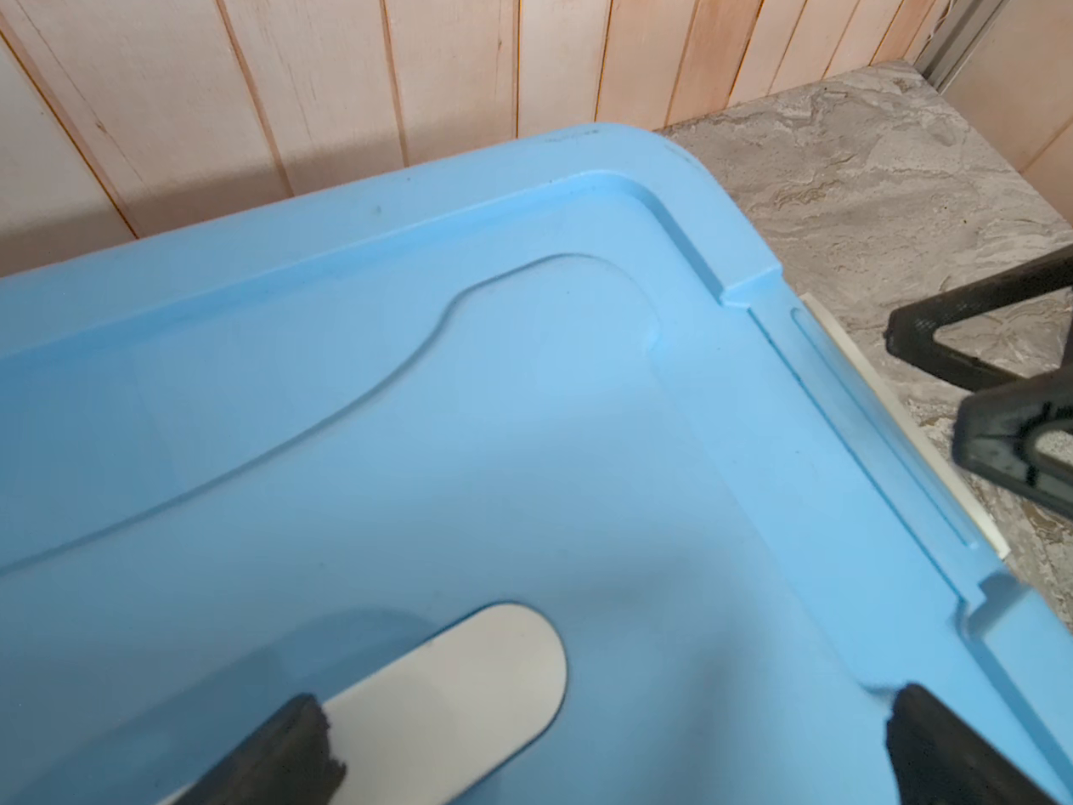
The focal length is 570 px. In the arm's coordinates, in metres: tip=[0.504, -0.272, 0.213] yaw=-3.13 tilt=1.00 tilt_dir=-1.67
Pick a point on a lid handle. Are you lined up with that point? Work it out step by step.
Lid handle: at (458, 717)
Where the gripper would land if lowered vertically: (583, 729)
Error right in the image ≈ -0.024 m
Error up in the image ≈ 0.001 m
Image right, in the arm's axes = (cos(yaw), sin(yaw)) = (cos(-3.13), sin(-3.13)) = (-1.000, -0.012)
Image up, in the arm's axes = (-sin(yaw), cos(yaw)) = (0.012, -1.000)
Move = error right × image right + error up × image up = -0.024 × (-1.000, -0.012) + 0.001 × (0.012, -1.000) = (0.024, -0.001) m
Goal = tip + move = (0.504, -0.272) + (0.024, -0.001) = (0.528, -0.273) m
Distance to move = √(0.024² + (-0.001)²) = 0.024 m
Lined up (within 0.02 m)? 0.024 ≥ 0.02, so no
